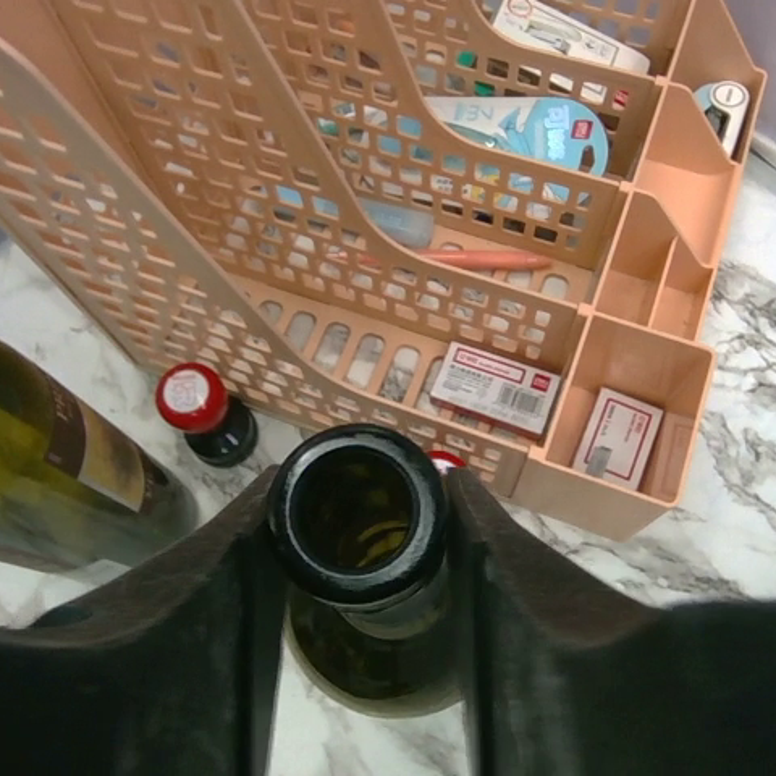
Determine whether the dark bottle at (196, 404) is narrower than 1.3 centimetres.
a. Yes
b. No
b
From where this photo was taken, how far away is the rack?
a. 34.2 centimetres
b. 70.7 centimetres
a
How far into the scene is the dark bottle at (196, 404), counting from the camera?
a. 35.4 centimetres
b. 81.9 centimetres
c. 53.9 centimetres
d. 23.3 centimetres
a
